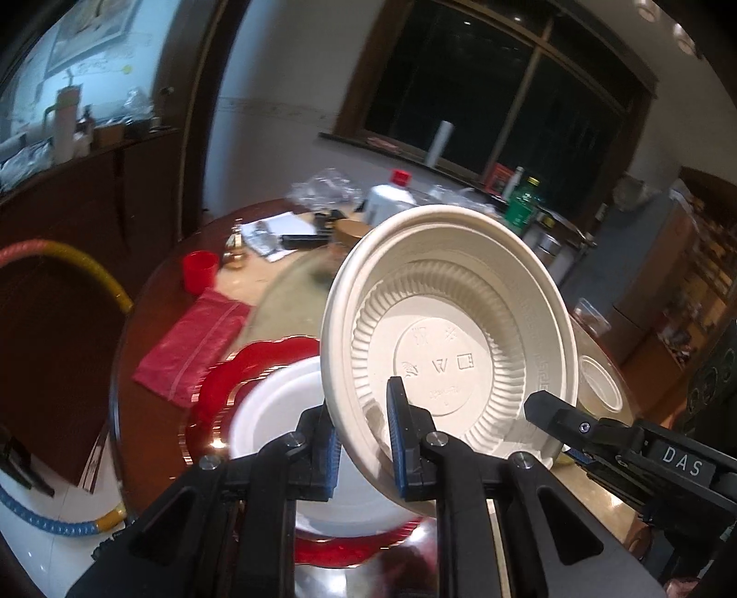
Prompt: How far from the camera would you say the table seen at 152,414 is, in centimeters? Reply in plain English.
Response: The table seen at 152,414 is at a depth of 21.4 cm.

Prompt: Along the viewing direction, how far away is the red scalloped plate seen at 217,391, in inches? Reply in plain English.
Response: The red scalloped plate seen at 217,391 appears at a camera distance of 7.9 in.

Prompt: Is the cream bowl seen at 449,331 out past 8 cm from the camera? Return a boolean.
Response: True

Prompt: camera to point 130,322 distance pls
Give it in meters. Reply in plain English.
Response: Point 130,322 has a depth from the camera of 0.278 m.

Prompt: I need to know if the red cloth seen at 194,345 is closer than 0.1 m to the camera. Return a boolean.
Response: False

